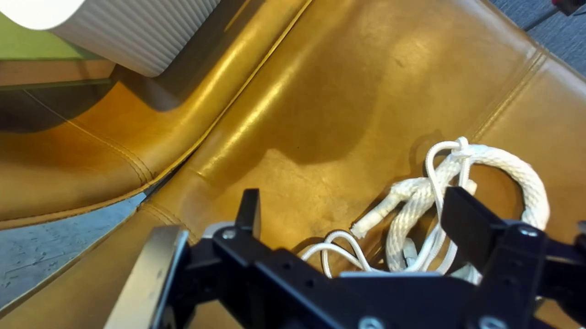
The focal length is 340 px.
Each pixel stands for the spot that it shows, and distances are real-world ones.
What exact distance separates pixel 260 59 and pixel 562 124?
32.2cm

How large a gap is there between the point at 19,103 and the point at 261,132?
0.719ft

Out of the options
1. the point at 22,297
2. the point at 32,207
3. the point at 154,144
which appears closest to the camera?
the point at 22,297

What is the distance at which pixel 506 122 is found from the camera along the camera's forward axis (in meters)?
0.35

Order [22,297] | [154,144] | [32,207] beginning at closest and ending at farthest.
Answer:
[22,297], [32,207], [154,144]

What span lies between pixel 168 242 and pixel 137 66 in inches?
9.78

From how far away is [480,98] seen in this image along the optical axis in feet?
1.16

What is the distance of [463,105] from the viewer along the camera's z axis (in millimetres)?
352

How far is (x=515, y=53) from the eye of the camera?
1.168ft

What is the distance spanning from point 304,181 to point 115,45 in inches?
8.05

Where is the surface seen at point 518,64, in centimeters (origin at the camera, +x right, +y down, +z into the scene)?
(23.9, -10.6, 35.5)

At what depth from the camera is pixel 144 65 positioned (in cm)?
31.0

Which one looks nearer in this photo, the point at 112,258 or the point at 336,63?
the point at 112,258

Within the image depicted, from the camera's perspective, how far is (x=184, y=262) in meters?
0.11

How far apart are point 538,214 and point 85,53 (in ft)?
1.51

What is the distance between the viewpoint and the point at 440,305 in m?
0.08

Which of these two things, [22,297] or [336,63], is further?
[336,63]

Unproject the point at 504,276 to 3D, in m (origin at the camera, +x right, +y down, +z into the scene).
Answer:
(0.053, 0.028, 0.084)

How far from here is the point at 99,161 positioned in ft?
0.95

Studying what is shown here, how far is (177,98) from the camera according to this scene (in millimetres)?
342

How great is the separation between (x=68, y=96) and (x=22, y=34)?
7.4cm

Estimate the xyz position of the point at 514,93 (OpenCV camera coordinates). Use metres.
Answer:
(0.233, -0.075, 0.353)

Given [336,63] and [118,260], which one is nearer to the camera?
[118,260]
